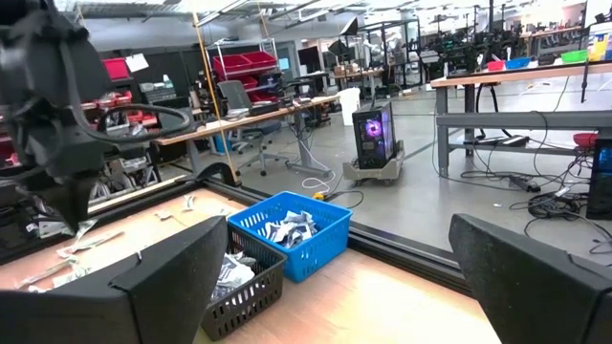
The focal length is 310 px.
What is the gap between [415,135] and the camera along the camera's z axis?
3624 millimetres

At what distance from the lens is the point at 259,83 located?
3707 millimetres

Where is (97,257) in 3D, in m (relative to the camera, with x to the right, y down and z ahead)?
(-0.363, 0.144, 0.526)

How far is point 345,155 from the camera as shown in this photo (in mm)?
3360

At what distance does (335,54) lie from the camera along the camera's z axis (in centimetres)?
424.1

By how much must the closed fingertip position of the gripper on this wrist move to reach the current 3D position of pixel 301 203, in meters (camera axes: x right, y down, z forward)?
(-0.021, 0.028, 0.378)

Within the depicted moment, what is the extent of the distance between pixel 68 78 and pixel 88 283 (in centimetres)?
28.8

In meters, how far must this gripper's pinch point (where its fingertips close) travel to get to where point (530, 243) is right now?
0.055

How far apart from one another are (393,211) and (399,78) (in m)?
2.890

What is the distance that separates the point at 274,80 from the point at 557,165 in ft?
9.509

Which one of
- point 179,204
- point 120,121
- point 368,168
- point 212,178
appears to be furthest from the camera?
point 368,168

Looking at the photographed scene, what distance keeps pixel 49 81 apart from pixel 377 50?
14.860 feet

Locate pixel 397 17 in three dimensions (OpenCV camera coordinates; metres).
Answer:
(1.209, -2.127, 4.197)

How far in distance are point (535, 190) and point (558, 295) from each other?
8.215 ft

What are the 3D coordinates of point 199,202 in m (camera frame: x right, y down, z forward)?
(-0.247, 0.065, 0.698)

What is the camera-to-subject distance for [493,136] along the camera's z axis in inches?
106.38

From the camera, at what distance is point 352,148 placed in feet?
11.596

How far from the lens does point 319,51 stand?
13.925 feet

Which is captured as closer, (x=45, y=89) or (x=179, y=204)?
(x=45, y=89)

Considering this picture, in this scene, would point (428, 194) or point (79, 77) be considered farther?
point (428, 194)

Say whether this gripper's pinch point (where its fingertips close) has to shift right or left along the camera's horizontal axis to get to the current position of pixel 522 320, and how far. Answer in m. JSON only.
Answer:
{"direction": "right", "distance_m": 0.042}

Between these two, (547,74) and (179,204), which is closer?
(179,204)

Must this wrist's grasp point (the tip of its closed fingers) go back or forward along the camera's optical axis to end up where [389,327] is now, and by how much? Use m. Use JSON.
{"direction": "forward", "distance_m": 0.183}

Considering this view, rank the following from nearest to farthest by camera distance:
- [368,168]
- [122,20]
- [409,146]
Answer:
[368,168] < [409,146] < [122,20]

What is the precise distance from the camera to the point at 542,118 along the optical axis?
74.84 inches

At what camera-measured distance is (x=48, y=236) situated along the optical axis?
1.988ft

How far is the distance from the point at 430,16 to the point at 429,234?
3.419 meters
